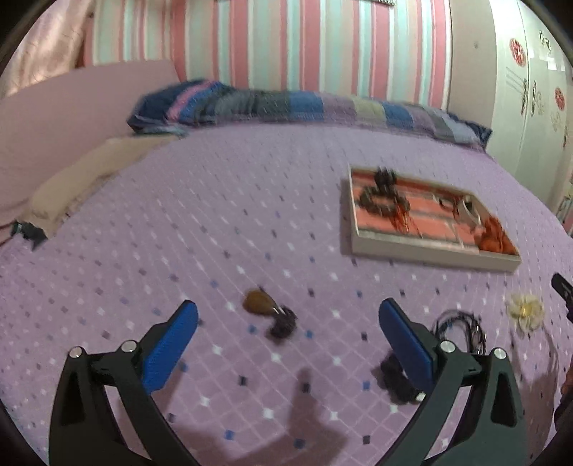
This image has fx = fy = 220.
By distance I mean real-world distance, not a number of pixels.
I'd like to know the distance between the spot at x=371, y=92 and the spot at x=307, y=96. 0.779 meters
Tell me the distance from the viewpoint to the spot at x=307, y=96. 0.978 meters
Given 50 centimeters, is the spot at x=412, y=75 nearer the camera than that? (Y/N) N
